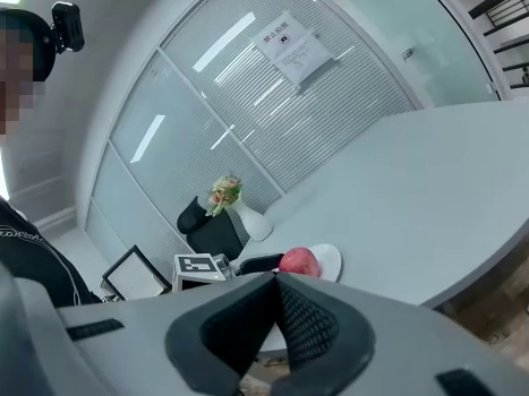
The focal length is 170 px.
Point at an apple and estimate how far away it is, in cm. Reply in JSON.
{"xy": [298, 259], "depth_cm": 27.8}
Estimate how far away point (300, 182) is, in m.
1.189
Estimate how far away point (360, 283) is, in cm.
21.8
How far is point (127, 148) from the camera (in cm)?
134.8
